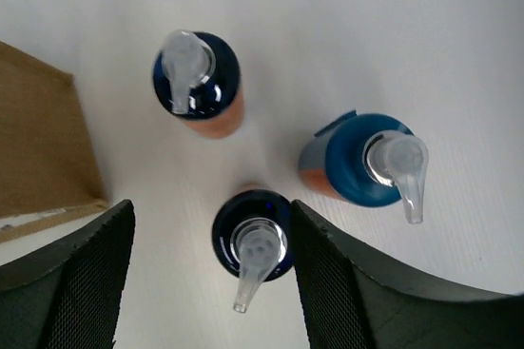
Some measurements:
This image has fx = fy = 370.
fingertip plane to the blue-capped bottle at (366, 161): 4 cm
lateral correction for the blue-capped bottle at (366, 161): right 8 cm
